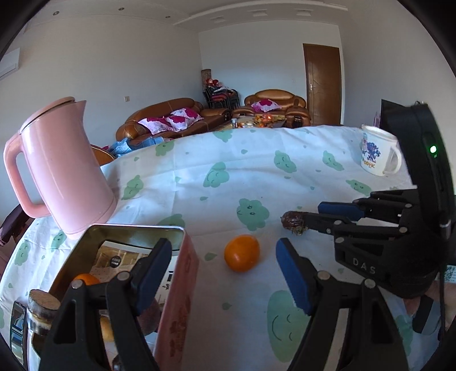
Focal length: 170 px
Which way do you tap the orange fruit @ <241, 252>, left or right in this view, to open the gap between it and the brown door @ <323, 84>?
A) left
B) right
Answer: A
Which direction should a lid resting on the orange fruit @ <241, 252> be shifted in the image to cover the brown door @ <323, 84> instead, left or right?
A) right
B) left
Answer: A
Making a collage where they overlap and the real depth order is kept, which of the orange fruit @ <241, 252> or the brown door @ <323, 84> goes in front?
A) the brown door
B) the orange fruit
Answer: B
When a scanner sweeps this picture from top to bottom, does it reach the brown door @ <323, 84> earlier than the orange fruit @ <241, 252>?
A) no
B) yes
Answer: B
